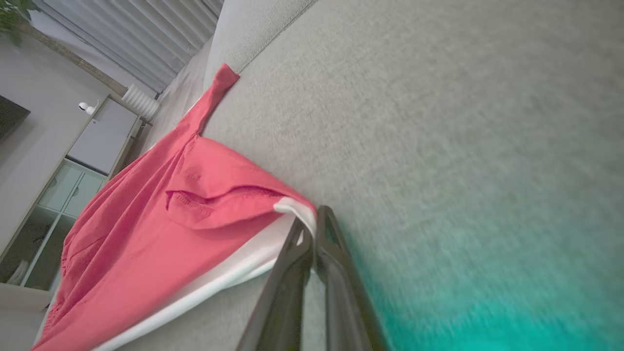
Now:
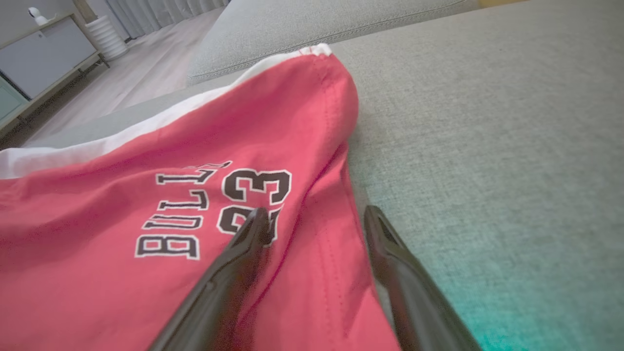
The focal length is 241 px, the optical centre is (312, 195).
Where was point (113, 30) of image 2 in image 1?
[143, 93]
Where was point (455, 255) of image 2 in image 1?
[366, 132]
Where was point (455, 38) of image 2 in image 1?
out of view
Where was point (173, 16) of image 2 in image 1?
[182, 59]
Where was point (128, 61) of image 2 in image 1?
[164, 113]
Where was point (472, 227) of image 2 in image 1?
[378, 109]
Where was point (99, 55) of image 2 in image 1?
[141, 119]
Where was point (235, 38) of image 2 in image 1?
[227, 54]
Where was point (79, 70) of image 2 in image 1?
[131, 137]
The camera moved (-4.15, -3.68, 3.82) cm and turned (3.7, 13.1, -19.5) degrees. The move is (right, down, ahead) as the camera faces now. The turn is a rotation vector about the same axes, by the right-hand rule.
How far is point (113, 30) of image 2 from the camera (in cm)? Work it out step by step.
Match in image 1: (143, 93)
Lens distortion: too large to triangulate
Estimated depth ≈ 238.0 cm
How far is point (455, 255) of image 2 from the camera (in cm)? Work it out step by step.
Match in image 1: (366, 132)
Lens distortion: small
Without the rotation = (366, 132) rotated by (-3.7, -13.1, 19.5) degrees = (325, 161)
Parallax in x = 325 - 455 = -130 px
Pixels from centre = 325 - 312 = 13 px
Depth = (focal length · move right - pixels from centre · move ahead) / parallax = (241 · (-4.15) - 13 · 3.82) / (-130) = (-1000.15 - 49.66) / (-130) = -1049.81 / (-130) = 8.1 cm
